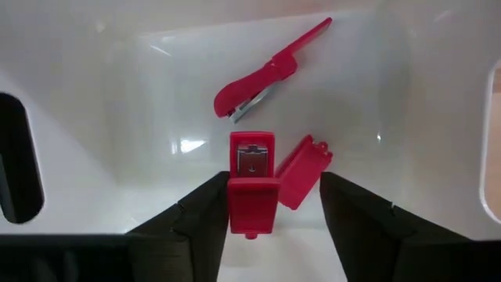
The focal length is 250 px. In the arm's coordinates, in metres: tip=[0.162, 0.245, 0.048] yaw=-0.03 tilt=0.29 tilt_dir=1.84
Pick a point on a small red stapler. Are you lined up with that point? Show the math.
Small red stapler: at (250, 184)
Spot straight below the gripper: (275, 187)
Offset right in the image: about -0.009 m
Offset up in the image: about 0.005 m
Image right, in the arm's axes = (cos(yaw), sin(yaw)) = (cos(-0.03), sin(-0.03)) = (1.000, -0.030)
Image up, in the arm's axes = (-sin(yaw), cos(yaw)) = (0.030, 1.000)
Move = offset right * image right + offset up * image up = -0.009 * (1.000, -0.030) + 0.005 * (0.030, 1.000) = (-0.009, 0.005) m
New position = tip + move = (0.162, 0.245) + (-0.009, 0.005) = (0.153, 0.250) m
Length of the move = sqrt((-0.009)^2 + 0.005^2) = 0.010 m
Lined up (within 0.02 m)? 0.010 < 0.02, so yes
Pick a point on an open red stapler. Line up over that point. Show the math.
Open red stapler: at (236, 197)
Spot straight below the gripper: (275, 187)
Offset right in the image: about -0.014 m
Offset up in the image: about 0.001 m
Image right, in the arm's axes = (cos(yaw), sin(yaw)) = (cos(-0.03), sin(-0.03)) = (1.000, -0.030)
Image up, in the arm's axes = (-sin(yaw), cos(yaw)) = (0.030, 1.000)
Move = offset right * image right + offset up * image up = -0.014 * (1.000, -0.030) + 0.001 * (0.030, 1.000) = (-0.014, 0.001) m
New position = tip + move = (0.162, 0.245) + (-0.014, 0.001) = (0.148, 0.246) m
Length of the move = sqrt((-0.014)^2 + 0.001^2) = 0.014 m
Lined up already (within 0.02 m)? 0.014 < 0.02, so yes
